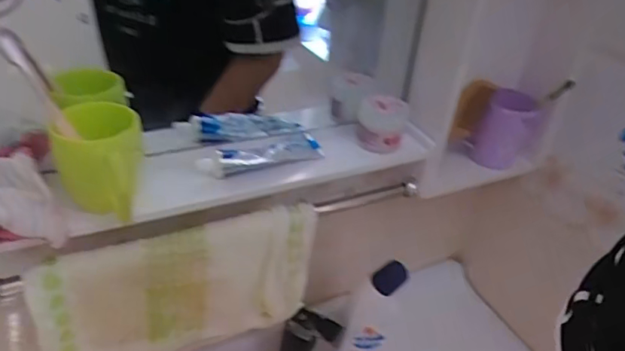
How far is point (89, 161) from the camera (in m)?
0.476
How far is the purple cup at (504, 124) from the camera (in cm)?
78.2
